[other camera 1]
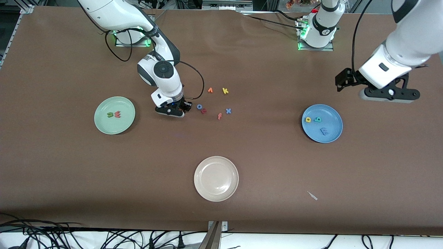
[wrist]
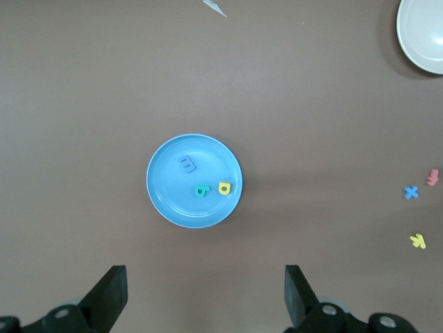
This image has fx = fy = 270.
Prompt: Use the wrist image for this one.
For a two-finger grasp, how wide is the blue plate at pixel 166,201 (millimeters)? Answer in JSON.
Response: {"value_mm": 198}

